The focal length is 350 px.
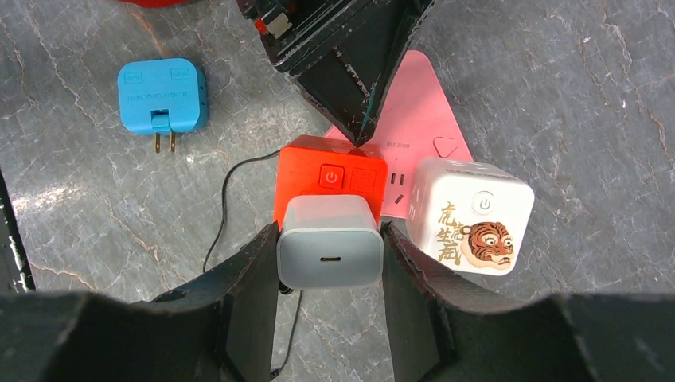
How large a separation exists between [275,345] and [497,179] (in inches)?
8.60

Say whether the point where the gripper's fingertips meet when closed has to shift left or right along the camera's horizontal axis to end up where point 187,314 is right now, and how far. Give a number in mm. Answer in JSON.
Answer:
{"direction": "left", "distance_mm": 21}

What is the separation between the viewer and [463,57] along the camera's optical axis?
0.28 metres

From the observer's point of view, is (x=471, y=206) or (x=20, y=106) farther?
(x=20, y=106)

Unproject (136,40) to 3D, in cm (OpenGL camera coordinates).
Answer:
(-16.6, 12.7, -28.4)

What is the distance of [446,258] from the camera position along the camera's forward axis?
19.6 cm

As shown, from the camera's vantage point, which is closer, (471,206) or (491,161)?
(471,206)

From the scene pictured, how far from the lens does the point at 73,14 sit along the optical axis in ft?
0.94

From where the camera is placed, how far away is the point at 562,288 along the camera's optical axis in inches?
10.93

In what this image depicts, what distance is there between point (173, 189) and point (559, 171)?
12.43 inches

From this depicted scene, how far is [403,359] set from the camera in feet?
0.32

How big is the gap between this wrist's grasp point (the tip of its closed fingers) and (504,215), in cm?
10.3

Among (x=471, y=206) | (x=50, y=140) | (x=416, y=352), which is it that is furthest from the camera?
(x=50, y=140)

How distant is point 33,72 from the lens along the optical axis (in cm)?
28.8

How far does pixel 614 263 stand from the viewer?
0.904 ft

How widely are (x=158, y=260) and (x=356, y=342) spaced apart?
17.9cm

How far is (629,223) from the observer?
0.900 ft

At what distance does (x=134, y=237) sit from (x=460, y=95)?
0.29m

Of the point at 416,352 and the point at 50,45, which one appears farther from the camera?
the point at 50,45

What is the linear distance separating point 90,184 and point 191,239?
0.10 meters

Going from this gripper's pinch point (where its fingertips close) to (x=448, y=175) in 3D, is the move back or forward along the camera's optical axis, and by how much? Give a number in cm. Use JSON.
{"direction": "forward", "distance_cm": 3.7}

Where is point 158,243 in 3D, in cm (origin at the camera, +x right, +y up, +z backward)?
(-14.9, -4.3, -28.8)

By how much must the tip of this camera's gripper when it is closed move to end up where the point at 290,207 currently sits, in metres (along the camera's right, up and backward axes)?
(-0.019, 0.010, -0.006)

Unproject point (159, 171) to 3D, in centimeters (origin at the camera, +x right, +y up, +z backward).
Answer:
(-14.7, 1.7, -28.7)

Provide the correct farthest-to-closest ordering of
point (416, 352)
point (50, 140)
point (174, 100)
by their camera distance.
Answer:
point (50, 140) > point (174, 100) > point (416, 352)

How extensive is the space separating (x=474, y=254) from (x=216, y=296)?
15.9 cm

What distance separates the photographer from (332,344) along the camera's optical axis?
286 millimetres
